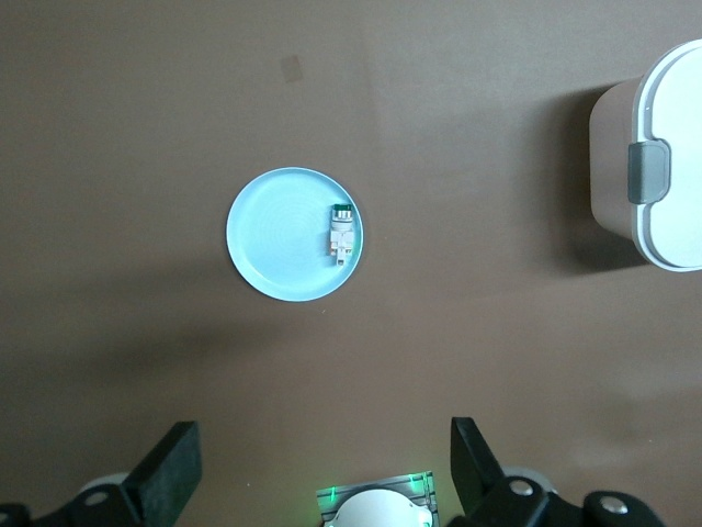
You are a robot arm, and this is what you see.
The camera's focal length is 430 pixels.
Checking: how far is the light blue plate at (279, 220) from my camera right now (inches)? 23.0in.
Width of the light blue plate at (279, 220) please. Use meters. 0.185m.
